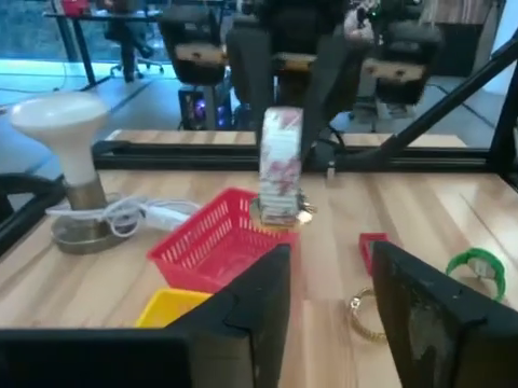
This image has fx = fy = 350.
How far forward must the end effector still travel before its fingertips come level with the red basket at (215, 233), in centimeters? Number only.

29.2

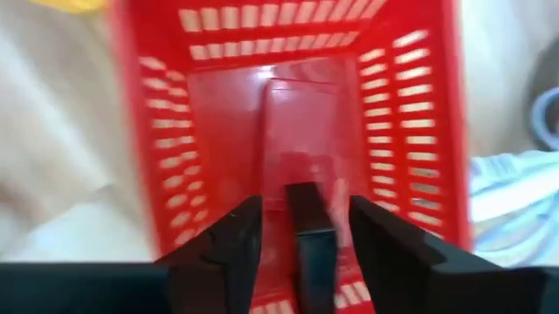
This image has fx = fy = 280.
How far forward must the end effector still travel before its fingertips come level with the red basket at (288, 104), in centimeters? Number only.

3.5

